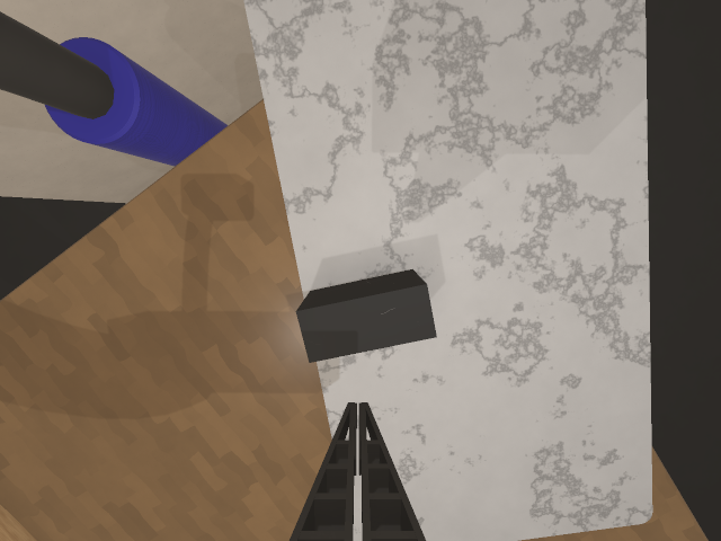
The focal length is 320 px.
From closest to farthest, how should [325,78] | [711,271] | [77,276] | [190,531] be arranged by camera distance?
[325,78]
[77,276]
[190,531]
[711,271]

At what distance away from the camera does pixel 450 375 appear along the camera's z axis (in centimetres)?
35.2

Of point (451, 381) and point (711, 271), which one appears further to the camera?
point (711, 271)

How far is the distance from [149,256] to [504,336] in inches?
15.21

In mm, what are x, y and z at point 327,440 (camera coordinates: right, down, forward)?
(-38, 196, 368)

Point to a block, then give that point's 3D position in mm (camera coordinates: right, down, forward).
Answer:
[365,316], at (4, 38, 264)

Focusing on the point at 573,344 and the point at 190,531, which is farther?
the point at 190,531

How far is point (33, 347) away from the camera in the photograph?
350 millimetres

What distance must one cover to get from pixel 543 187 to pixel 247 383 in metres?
0.376

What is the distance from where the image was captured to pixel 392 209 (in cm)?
32.2

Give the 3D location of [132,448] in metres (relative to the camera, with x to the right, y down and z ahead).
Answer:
(-0.266, 0.207, 0.371)

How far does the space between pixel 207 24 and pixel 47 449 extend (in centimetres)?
68.4

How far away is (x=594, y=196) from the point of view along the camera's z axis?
0.319 m

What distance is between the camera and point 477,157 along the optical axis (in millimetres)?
313

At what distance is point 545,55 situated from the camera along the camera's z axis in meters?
0.298

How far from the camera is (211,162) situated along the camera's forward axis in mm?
317

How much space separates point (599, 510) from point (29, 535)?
2.281 feet

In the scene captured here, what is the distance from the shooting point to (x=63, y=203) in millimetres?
1045
